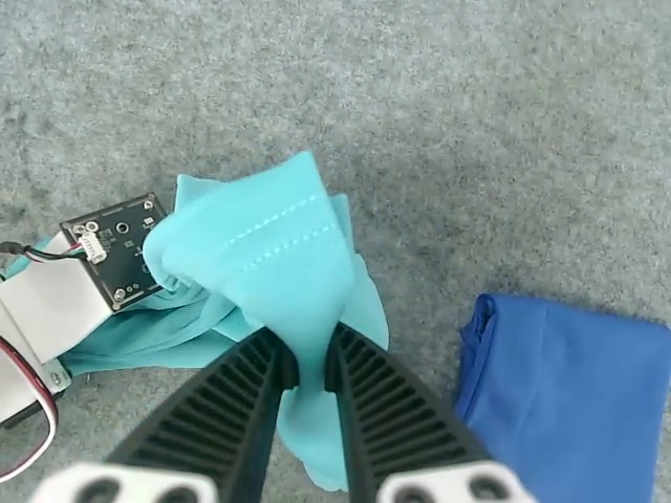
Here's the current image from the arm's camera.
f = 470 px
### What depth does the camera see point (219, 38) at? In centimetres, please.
29.6 cm

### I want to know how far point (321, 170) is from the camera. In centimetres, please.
30.2 cm

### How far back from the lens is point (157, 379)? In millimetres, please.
285 mm

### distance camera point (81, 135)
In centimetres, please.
28.3 cm

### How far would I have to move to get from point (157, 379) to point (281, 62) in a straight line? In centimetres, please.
21.1 cm

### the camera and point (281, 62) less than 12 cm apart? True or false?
false

